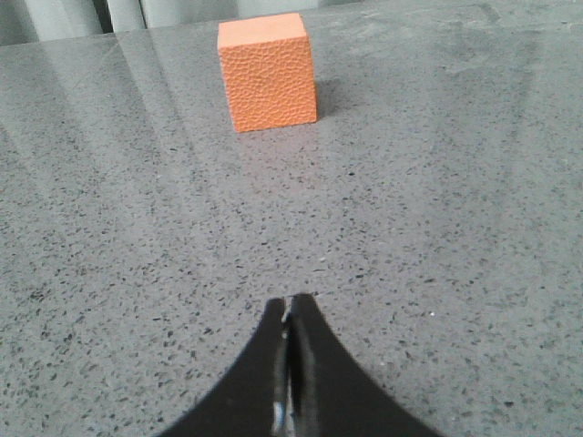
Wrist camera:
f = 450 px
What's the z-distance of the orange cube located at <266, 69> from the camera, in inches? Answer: The depth is 11.5 in.
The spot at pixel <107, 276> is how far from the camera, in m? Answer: Roughly 0.210 m.
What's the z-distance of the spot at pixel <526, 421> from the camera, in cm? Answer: About 13.7 cm from the camera.
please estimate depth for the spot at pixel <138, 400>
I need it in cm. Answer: Roughly 15.7 cm.
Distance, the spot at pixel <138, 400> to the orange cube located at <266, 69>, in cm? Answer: Close to 21.1 cm.
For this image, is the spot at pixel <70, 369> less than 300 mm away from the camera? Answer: yes
